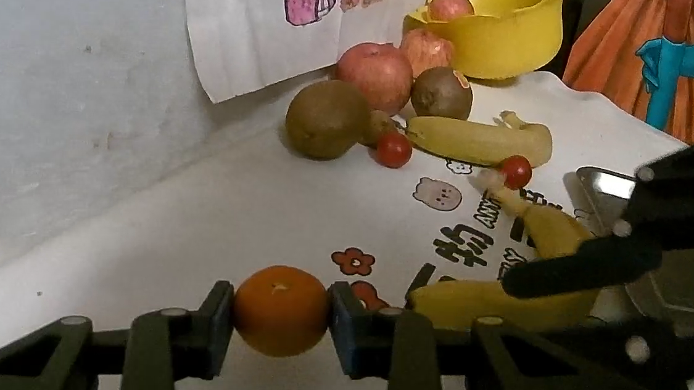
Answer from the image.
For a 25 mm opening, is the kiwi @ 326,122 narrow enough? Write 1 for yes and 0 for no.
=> 0
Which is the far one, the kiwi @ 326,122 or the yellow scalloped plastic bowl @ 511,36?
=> the yellow scalloped plastic bowl
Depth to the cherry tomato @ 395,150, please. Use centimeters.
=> roughly 30.7 cm
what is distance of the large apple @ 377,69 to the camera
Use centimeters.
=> roughly 36.4 cm
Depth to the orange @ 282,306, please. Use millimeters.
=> roughly 135 mm
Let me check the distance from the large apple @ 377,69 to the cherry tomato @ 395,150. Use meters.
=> roughly 0.091 m
